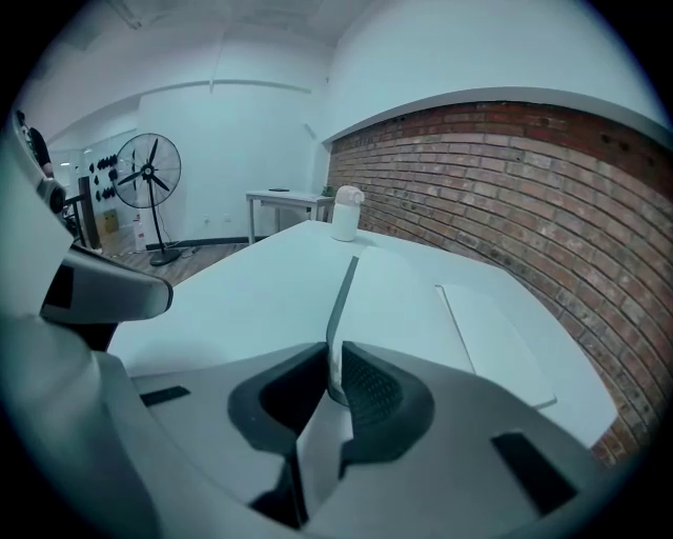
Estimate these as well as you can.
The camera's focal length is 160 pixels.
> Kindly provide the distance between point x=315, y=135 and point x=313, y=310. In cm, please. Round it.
233
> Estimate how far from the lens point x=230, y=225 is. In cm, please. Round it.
185
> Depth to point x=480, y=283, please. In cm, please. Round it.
31
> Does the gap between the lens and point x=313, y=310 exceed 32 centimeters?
no
